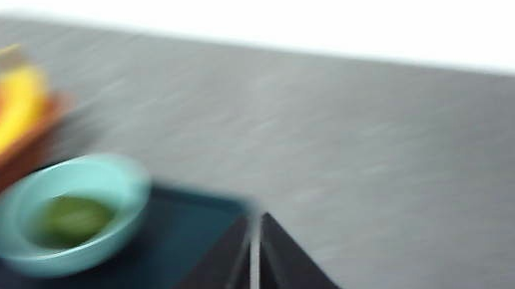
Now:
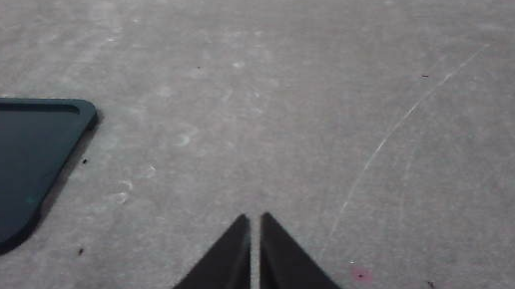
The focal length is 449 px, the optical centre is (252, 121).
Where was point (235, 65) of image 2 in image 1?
[377, 168]
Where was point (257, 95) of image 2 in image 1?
[396, 210]
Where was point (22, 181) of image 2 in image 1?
hidden
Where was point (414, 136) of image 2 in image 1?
out of view
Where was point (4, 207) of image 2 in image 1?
out of view
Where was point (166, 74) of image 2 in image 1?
[315, 171]
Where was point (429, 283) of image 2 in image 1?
out of view
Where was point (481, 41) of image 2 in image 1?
out of view
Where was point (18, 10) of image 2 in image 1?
[194, 80]
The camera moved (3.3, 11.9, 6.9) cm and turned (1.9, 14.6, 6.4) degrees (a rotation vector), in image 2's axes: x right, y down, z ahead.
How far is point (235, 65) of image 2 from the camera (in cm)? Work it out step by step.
Same point in image 1: (377, 168)
Lens distortion: small
Without the rotation = (377, 168) rotated by (-1.9, -14.6, -6.4) degrees = (265, 174)
Shift in y = 174 − 65 = 109 px
Pixels from centre = 174 − 121 = 53 px
Depth = (focal length × move down − pixels from centre × move ahead) / shift = (449 × 11.9 − 53 × 6.9) / 109 = (5343.1 − 365.7) / 109 = 4977.4 / 109 = 45.7 cm
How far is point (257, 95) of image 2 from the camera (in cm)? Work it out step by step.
Same point in image 1: (396, 210)
Lens distortion: small
Without the rotation = (396, 210) rotated by (-1.9, -14.6, -6.4) degrees = (287, 211)
Shift in y = 211 − 95 = 116 px
Pixels from centre = 211 − 121 = 90 px
Depth = (focal length × move down − pixels from centre × move ahead) / shift = (449 × 11.9 − 90 × 6.9) / 116 = (5343.1 − 621) / 116 = 4722.1 / 116 = 40.7 cm
